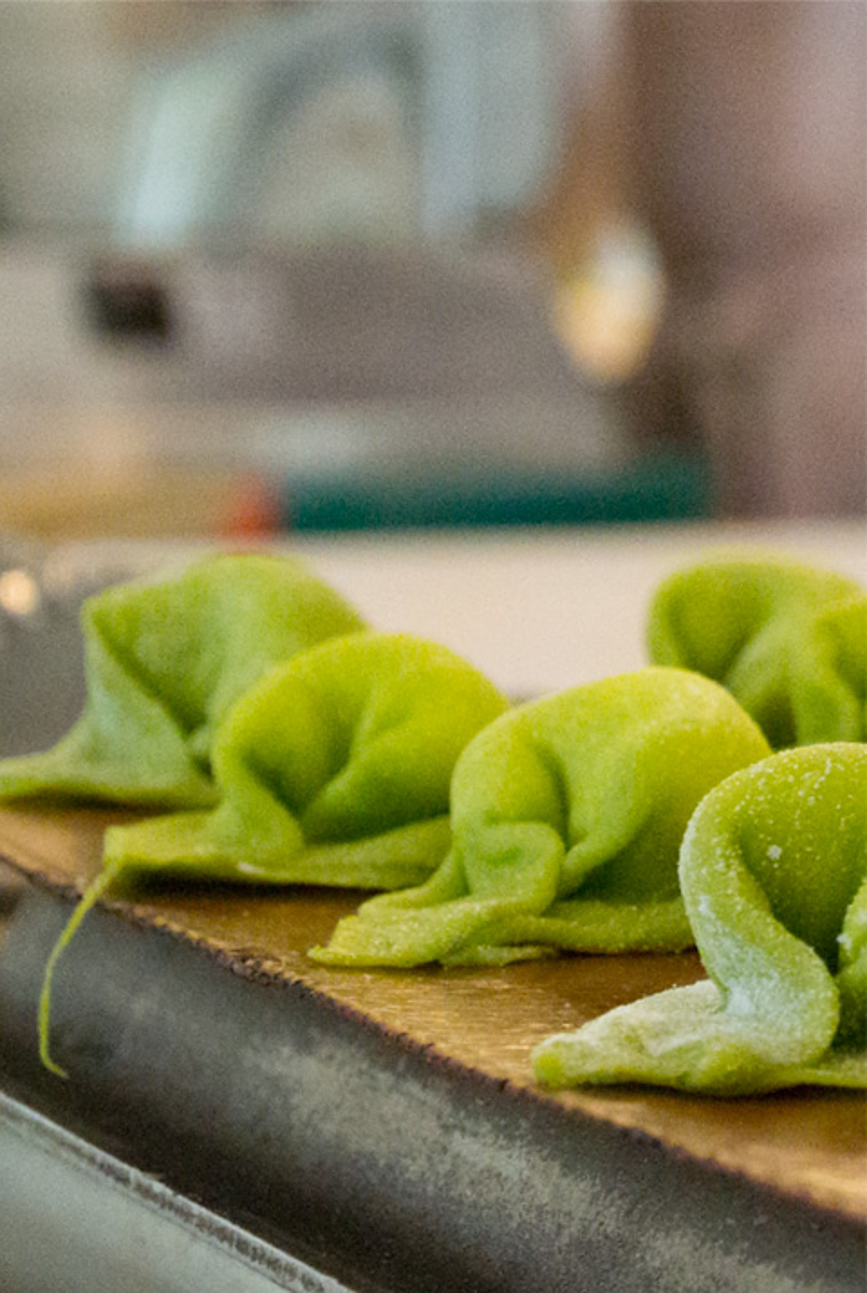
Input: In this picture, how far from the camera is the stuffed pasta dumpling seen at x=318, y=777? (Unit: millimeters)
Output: About 255 millimeters.
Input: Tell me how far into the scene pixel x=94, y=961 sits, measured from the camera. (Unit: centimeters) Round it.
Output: Around 25 centimeters.
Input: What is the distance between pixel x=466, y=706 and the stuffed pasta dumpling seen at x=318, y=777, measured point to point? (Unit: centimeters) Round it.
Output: I'd say 2 centimeters.
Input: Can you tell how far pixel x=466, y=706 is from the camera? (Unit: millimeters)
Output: It's roughly 250 millimeters from the lens.
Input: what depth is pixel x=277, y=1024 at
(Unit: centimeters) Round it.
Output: Roughly 23 centimeters.
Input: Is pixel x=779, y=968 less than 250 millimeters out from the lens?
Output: yes
